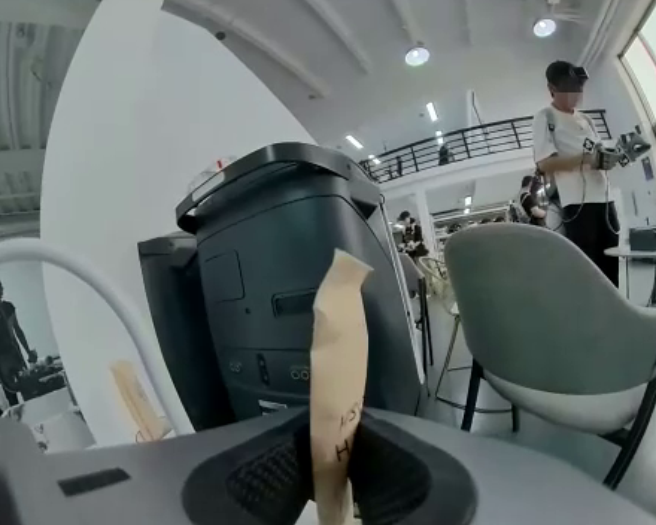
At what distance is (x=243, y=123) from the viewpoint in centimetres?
188.4

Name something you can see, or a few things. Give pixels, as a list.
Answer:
- wrapped toothbrush [337, 401]

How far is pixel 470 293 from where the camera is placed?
35.2 centimetres

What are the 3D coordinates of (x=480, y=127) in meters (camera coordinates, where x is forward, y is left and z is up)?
(4.206, -3.385, 3.161)

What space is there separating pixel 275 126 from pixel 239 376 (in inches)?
103.19

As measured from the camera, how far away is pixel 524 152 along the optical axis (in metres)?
3.628

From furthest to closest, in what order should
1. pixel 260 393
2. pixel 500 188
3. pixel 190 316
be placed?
1. pixel 500 188
2. pixel 190 316
3. pixel 260 393

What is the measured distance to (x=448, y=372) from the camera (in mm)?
1218

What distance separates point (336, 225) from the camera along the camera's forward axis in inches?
18.15

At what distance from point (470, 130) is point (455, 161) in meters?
0.963

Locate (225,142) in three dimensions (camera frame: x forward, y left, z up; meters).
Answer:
(1.629, 0.799, 0.960)

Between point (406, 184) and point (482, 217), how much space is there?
190.9cm

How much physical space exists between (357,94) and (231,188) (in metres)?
5.720

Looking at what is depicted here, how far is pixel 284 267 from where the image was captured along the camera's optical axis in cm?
47.2

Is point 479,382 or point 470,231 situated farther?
point 479,382

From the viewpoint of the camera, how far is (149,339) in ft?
0.416

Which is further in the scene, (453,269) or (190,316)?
(190,316)

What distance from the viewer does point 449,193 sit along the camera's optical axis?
196.05 inches
